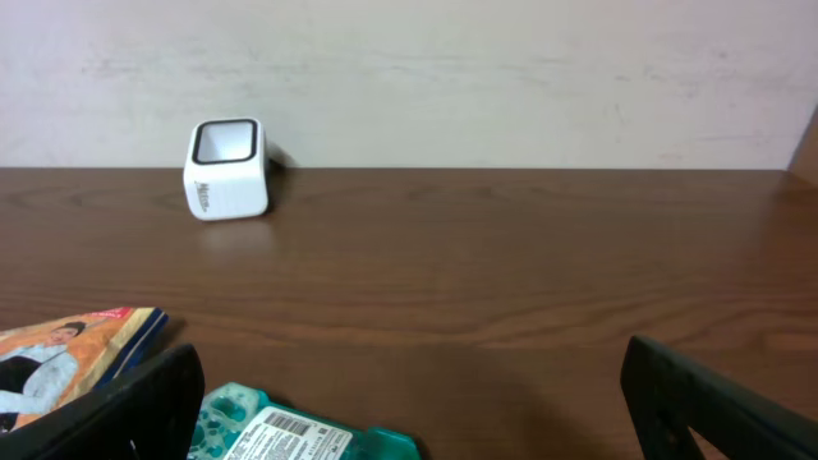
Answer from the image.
### To get my fingers lined up with the snack bag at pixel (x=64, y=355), which way and how far do I move sideways?
left 20 cm

### Tell me whether the jaws would still fall short of the snack bag once pushed 30 cm along their axis. (Y/N)
N

